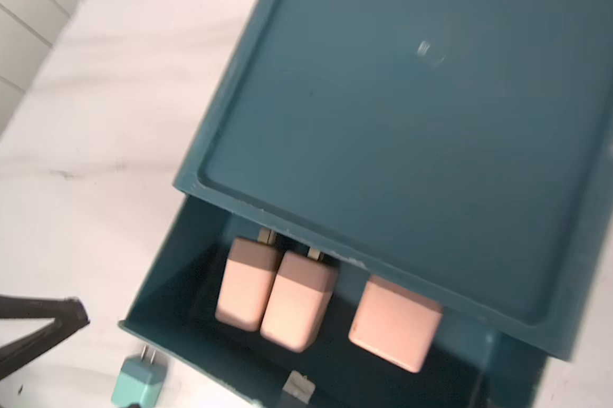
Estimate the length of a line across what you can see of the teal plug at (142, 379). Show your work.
Real span ≈ 4.5 cm
Edge pixels: (120, 371), (161, 386)
Span in the image = √((161 - 120)² + (386 - 371)²) = 44 px
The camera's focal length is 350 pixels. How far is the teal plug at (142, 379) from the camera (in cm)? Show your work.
Distance = focal length × real span / span in the image = 350 × 4.5 / 44 = 35.8 cm
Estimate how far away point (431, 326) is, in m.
0.19
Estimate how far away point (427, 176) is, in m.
0.16
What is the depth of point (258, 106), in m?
0.18
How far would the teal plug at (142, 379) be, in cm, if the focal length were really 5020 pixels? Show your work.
Distance = focal length × real span / span in the image = 5020 × 4.5 / 44 = 513.4 cm
